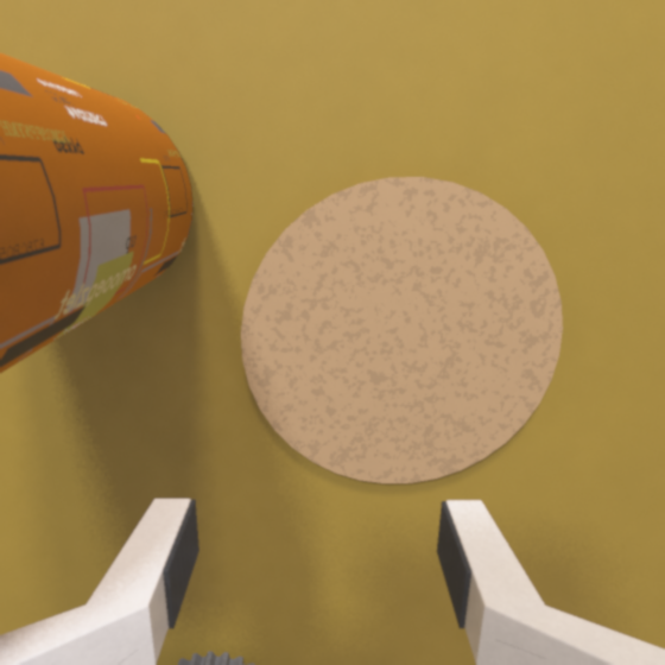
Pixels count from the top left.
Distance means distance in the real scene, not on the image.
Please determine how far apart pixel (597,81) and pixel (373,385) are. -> Somewhere around 10.5 cm.
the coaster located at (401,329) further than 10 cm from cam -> yep
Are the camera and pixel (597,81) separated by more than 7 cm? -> yep
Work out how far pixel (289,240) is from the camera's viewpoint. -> Estimated at 14.3 cm.
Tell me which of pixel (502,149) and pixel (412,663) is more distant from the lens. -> Looks like pixel (412,663).
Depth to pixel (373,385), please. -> Maybe 15.7 cm.
